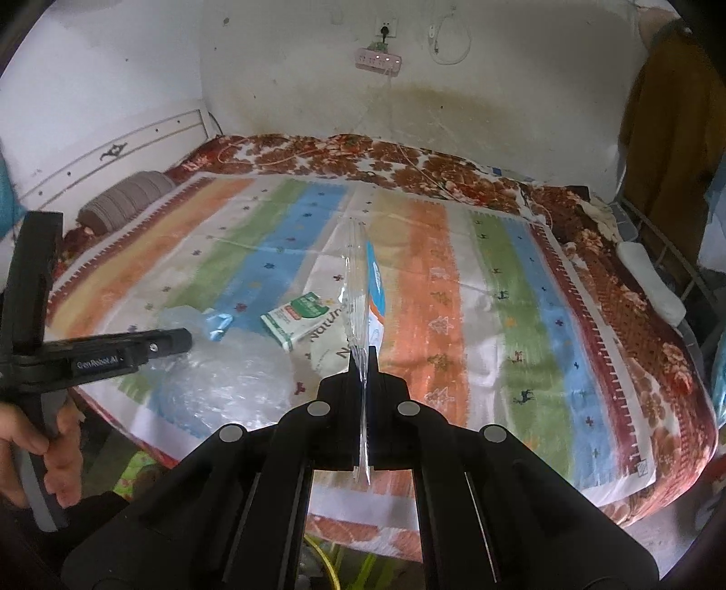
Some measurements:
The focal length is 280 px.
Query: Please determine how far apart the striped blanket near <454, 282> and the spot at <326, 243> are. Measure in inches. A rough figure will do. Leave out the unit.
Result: 11
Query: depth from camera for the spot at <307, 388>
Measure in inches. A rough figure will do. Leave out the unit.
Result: 14
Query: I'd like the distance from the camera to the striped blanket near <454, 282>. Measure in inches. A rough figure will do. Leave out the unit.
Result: 21
